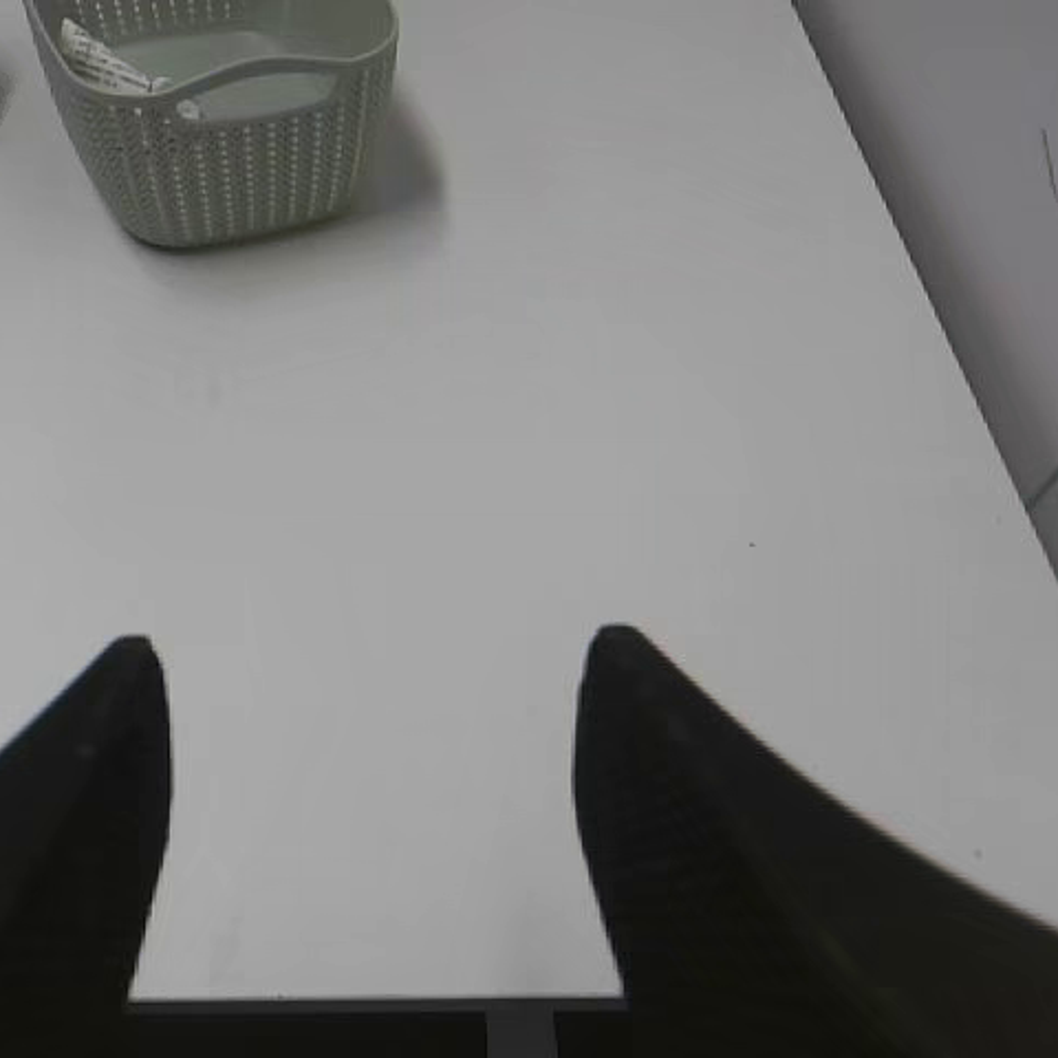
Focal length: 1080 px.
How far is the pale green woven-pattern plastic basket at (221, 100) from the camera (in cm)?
46.3
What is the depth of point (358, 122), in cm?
46.4
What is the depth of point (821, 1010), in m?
0.064
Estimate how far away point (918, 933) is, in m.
0.067
